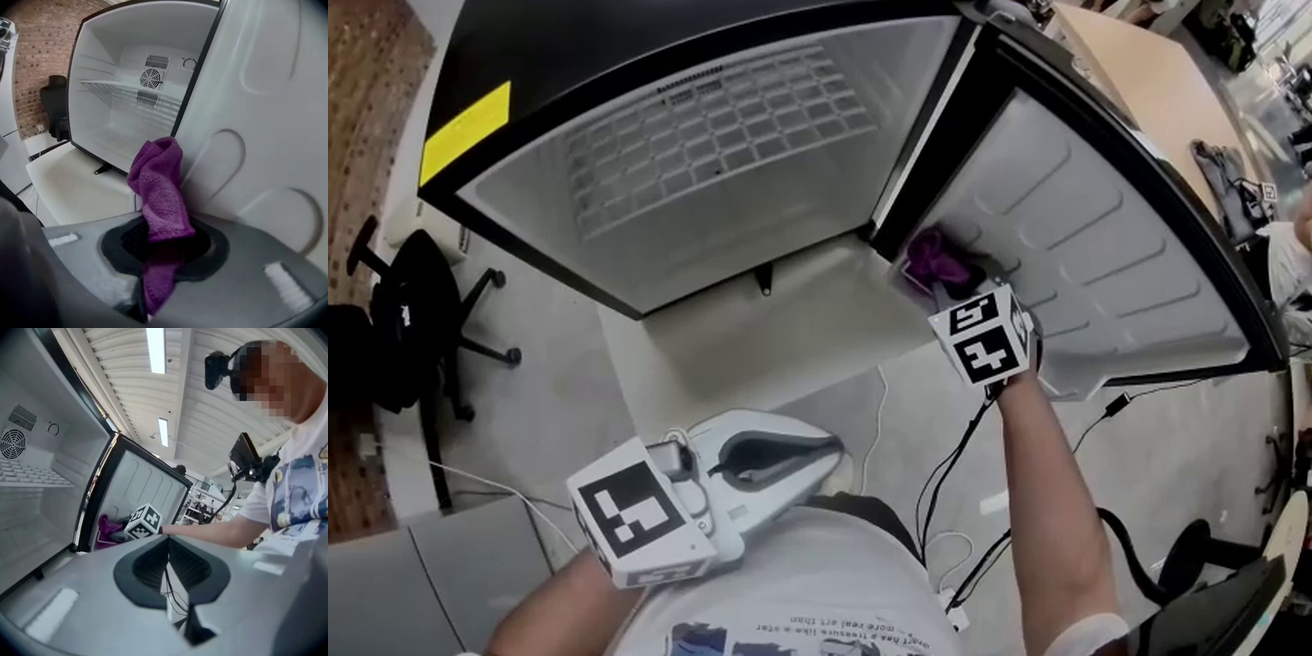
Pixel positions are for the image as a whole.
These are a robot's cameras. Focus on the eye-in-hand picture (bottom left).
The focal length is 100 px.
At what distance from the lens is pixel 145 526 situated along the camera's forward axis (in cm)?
22.7

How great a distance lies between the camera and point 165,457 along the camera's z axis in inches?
154.66

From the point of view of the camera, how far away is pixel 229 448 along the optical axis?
205.7cm

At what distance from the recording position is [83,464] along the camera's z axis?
0.24 m

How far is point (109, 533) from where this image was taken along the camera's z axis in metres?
0.28

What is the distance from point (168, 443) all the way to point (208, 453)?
4.271 feet

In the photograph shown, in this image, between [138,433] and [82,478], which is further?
[138,433]

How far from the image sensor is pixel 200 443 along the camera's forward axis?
8.050 ft

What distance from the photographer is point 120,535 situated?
0.27 meters

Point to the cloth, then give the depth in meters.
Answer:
[109,528], 0.278 meters

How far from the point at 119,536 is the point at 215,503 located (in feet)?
13.41

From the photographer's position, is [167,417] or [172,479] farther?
[167,417]

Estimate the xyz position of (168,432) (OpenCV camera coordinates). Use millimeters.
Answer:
(135, -1778, 2601)

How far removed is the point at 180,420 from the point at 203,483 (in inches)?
104.20

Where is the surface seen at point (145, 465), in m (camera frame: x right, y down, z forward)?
(-0.065, -0.092, 0.332)

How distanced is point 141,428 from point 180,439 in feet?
4.74

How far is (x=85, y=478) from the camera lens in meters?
0.25

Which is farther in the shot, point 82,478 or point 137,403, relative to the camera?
point 137,403
